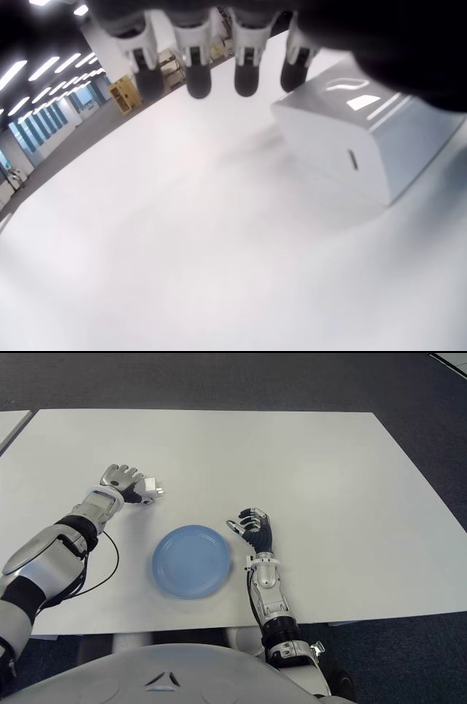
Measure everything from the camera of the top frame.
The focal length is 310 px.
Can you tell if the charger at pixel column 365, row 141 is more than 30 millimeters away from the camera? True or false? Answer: true
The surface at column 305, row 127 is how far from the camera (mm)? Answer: It's 84 millimeters away.
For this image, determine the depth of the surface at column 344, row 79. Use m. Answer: Depth: 0.083 meters.
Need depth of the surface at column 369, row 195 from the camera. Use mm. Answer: Maybe 74 millimeters.
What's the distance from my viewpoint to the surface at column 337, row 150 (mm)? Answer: Somewhere near 76 millimeters.
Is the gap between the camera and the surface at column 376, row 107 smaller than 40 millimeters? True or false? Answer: false
